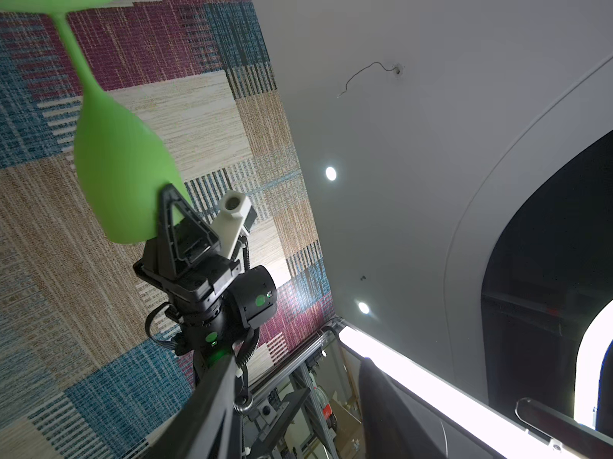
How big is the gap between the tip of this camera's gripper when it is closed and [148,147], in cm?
21.4

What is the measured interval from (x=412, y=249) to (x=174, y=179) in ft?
6.788

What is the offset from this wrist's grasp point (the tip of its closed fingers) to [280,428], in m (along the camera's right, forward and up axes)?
(-0.061, 0.557, -0.415)

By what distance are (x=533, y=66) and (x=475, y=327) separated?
159.6 cm

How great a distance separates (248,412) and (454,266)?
1.655m

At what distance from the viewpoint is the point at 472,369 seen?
85.79 inches

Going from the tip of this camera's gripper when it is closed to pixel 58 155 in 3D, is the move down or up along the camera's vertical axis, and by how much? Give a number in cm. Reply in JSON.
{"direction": "up", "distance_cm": 17.7}

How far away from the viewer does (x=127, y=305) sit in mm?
550

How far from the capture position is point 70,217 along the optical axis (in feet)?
1.557

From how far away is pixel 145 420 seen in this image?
60.8 centimetres

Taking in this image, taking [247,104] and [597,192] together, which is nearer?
[247,104]

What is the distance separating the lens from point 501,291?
1.929 meters

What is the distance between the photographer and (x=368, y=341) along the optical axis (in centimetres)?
81.0

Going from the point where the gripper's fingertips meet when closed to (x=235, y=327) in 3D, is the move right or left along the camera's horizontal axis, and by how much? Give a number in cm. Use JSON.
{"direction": "left", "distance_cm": 9.4}

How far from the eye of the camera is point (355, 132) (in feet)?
6.486

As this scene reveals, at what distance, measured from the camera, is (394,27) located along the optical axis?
1.431 metres

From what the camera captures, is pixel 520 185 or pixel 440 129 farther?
pixel 440 129

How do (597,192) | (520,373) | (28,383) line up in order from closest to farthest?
(28,383) → (597,192) → (520,373)

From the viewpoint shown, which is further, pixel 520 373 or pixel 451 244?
pixel 520 373

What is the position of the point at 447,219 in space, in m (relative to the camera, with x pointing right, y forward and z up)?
(0.917, 1.734, 0.066)

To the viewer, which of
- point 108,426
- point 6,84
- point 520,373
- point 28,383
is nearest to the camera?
point 6,84

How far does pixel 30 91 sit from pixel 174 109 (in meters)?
0.232

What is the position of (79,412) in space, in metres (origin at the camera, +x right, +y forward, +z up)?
(-0.474, 0.526, -0.359)

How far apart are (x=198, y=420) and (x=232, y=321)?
1.026ft

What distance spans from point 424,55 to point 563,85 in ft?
1.995

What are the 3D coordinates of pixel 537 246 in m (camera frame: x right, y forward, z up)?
(1.512, 1.769, -0.101)

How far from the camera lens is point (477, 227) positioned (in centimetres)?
161.8
